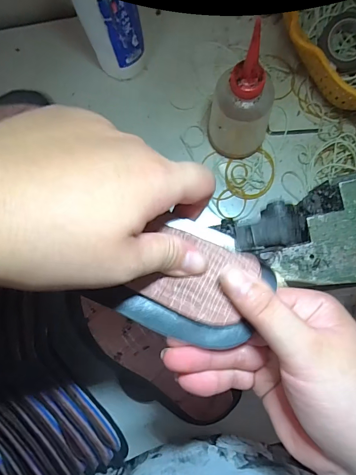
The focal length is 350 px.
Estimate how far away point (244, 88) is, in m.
0.30
